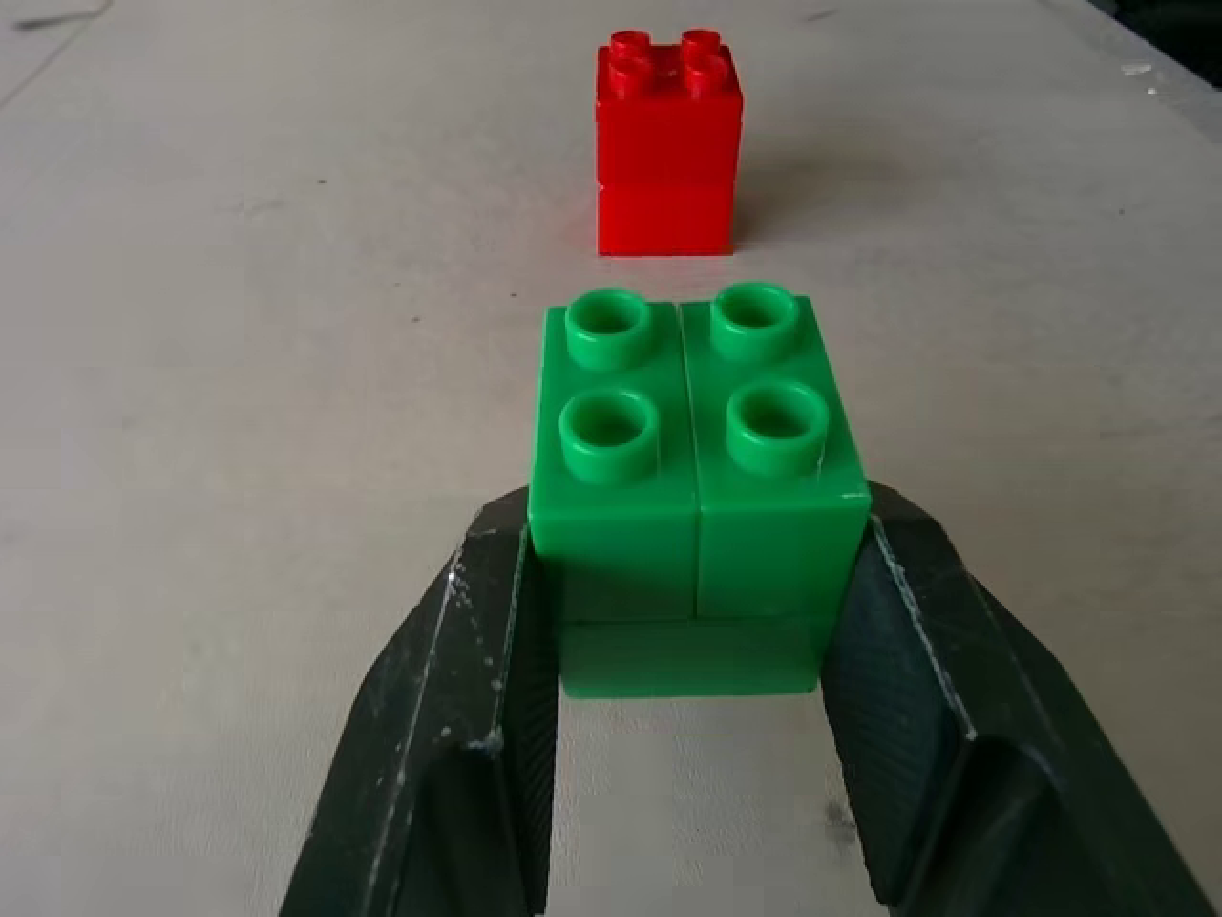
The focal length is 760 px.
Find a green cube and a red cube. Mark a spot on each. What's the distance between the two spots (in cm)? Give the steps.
Green cube: at (690, 470), depth: about 7.4 cm
Red cube: at (665, 140), depth: about 16.8 cm
Offset in the image plane: about 7.3 cm
Depth offset = 16.8 - 7.4 = 9.4 cm
Total distance = sqrt(offset in the image plane^2 + depth offset^2) = sqrt(7.3^2 + 9.4^2) = 11.9 cm
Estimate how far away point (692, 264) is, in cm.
18.4
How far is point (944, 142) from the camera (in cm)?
21.4
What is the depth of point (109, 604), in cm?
12.4
